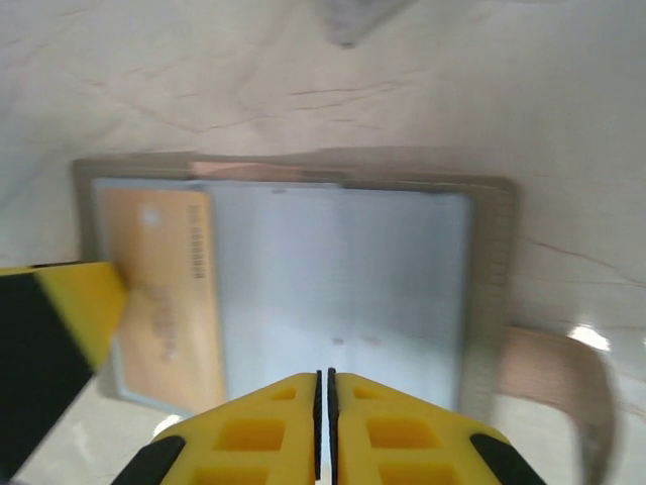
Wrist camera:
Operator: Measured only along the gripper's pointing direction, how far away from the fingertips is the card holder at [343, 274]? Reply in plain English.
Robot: The approach-axis offset between the TCP and the card holder at [343, 274] is 1.5 inches.
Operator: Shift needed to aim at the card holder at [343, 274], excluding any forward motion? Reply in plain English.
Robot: Relative to where the gripper currently aims, the card holder at [343, 274] lies 0.2 inches right and 0.4 inches up.
